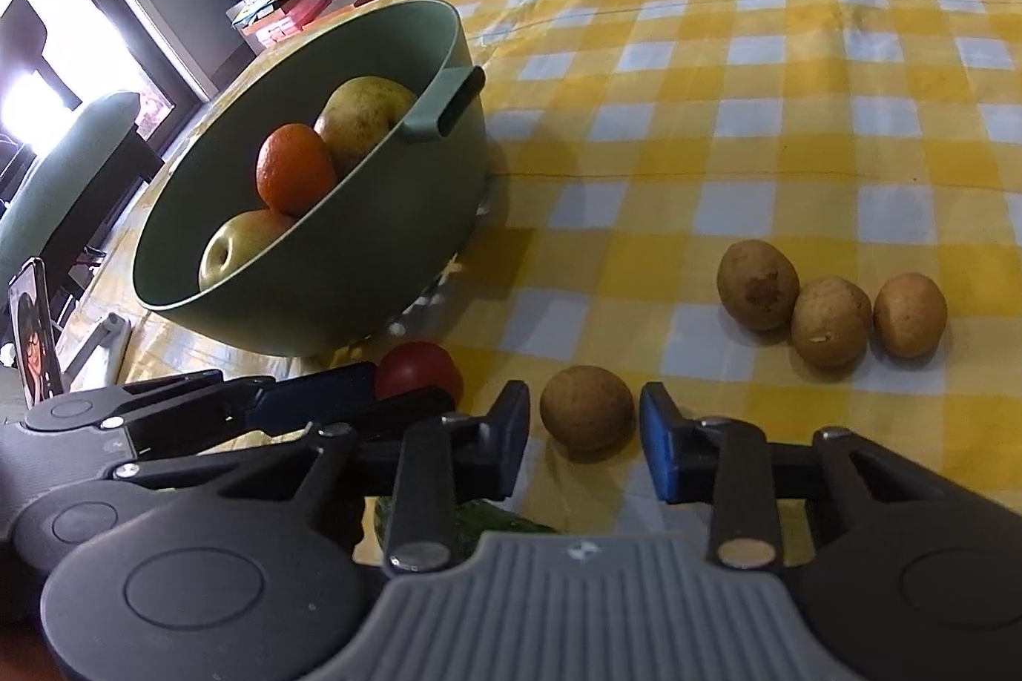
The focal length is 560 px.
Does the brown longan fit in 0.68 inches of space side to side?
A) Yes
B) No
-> B) No
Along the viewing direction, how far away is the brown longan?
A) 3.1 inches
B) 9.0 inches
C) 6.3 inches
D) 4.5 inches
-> C) 6.3 inches
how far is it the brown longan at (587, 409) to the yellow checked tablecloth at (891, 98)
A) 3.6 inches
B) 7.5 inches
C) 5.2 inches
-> B) 7.5 inches
